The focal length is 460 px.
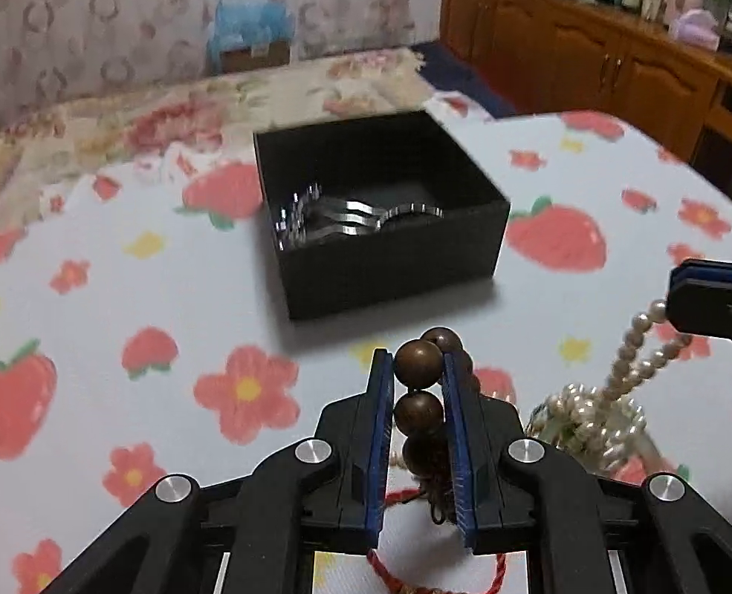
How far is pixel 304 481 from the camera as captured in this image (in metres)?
0.07

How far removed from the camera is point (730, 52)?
102.1 centimetres

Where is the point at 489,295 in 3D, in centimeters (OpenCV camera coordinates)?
(7.3, -0.1, 26.6)

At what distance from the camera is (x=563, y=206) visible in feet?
1.07

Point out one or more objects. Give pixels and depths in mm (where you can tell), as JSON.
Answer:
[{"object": "strawberry-print cloth", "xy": [123, 280], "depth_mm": 277}, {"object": "wooden bead bracelet", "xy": [418, 376]}, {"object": "black box", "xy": [376, 213]}, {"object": "red cord", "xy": [435, 588]}]

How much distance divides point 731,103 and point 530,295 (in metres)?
1.24

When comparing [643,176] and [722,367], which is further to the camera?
[643,176]

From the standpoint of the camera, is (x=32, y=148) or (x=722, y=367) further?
(x=32, y=148)

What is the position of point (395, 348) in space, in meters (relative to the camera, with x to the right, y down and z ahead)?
(0.015, 0.027, 0.241)

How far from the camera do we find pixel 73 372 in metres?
0.23

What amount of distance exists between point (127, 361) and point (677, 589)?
0.858 ft

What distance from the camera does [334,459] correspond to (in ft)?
0.26

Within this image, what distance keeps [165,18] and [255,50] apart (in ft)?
1.53

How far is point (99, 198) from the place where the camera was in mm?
765

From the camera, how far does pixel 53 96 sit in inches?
61.10

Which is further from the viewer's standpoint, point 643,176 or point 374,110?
point 374,110

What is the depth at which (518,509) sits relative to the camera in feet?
0.23

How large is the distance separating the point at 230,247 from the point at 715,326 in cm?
27.5
